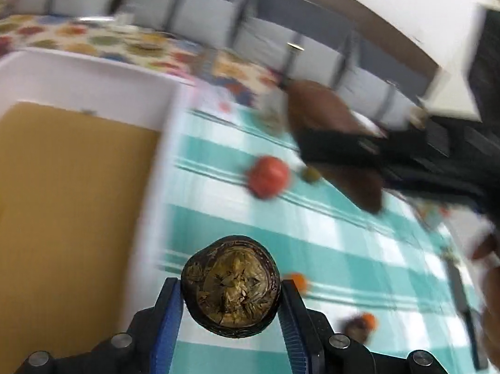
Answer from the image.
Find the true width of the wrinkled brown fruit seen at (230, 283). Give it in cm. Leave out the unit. 4.0
